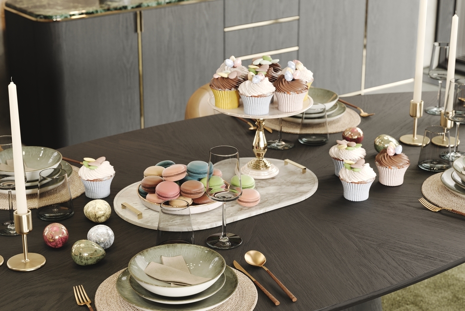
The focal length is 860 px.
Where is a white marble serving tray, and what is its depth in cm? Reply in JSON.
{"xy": [267, 191], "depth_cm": 229.7}
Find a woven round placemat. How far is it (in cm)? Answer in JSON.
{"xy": [318, 128], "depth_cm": 272.7}
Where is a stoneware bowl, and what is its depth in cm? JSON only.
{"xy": [193, 261], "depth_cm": 186.8}
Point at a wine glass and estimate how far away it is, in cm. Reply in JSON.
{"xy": [224, 191], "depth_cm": 196.7}
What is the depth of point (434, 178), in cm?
235.4
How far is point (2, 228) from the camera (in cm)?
210.4
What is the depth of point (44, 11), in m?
3.762
